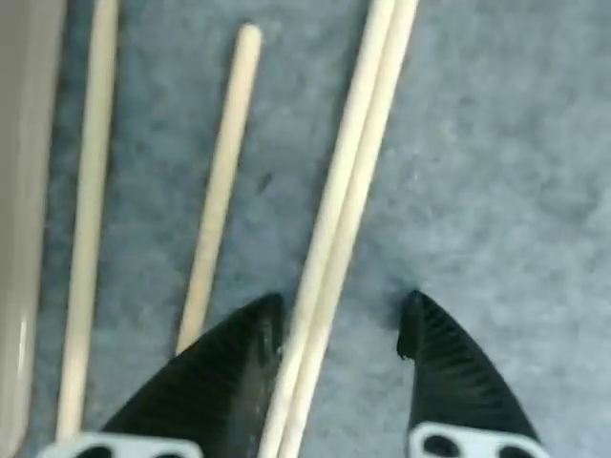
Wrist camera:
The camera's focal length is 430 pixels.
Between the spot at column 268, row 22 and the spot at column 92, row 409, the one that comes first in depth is the spot at column 268, row 22.
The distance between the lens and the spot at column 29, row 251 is 13cm.
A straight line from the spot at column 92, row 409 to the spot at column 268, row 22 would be 14cm long.
